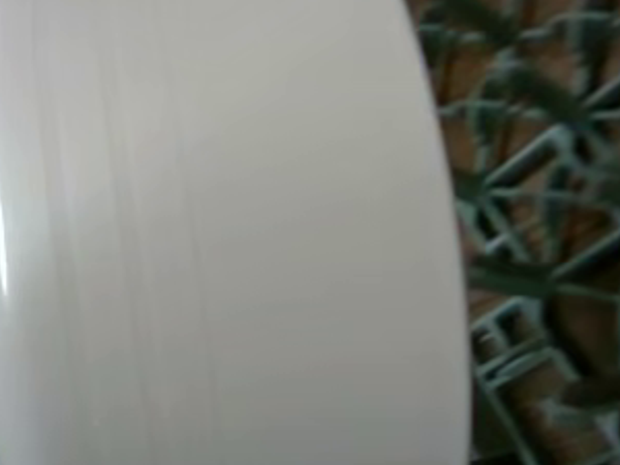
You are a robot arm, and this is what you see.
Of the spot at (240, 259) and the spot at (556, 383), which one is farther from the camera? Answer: The spot at (556, 383)
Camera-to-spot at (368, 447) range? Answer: 7.2 centimeters
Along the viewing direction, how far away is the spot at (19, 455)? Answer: 7.1 centimeters
